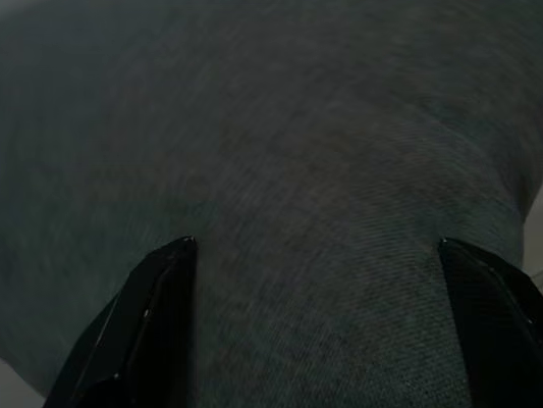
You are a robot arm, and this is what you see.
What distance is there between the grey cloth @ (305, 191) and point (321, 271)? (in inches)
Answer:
0.9 inches
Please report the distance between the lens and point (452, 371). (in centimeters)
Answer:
9.1 centimeters
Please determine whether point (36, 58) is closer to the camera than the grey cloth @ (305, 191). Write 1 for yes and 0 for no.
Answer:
0
